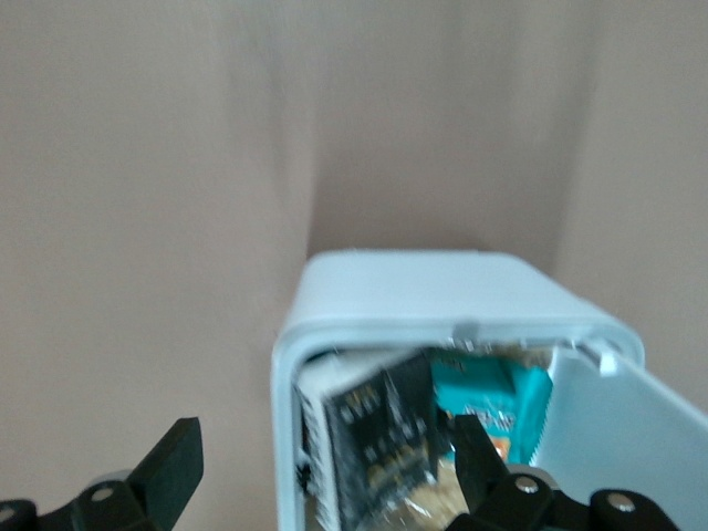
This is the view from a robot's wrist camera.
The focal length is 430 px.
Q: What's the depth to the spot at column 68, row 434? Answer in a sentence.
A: Relative to the camera, the spot at column 68, row 434 sits at a depth of 30.2 cm.
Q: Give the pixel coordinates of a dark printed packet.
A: column 376, row 443
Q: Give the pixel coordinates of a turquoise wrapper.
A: column 492, row 404
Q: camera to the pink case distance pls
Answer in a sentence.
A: The camera can't see the pink case from here.
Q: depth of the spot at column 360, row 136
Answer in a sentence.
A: The photo places the spot at column 360, row 136 at a depth of 24.8 cm.
